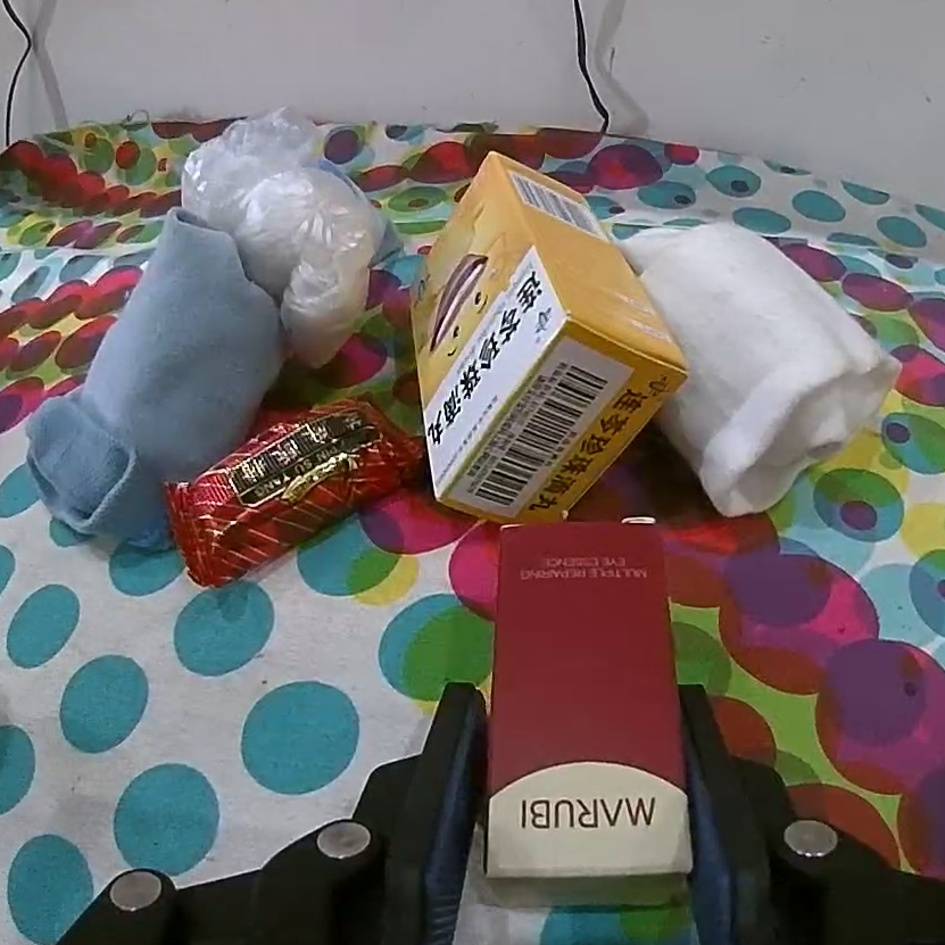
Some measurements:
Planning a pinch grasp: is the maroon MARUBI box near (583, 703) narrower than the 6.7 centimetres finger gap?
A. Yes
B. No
A
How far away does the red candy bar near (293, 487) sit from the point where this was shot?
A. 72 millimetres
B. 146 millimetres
B
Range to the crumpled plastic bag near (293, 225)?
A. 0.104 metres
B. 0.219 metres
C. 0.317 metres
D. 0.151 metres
D
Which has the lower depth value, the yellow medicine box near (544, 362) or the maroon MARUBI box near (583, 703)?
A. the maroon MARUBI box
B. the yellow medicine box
A
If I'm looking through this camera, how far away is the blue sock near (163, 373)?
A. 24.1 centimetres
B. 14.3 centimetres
B
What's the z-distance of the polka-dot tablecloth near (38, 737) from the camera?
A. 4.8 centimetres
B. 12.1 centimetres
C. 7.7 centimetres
B
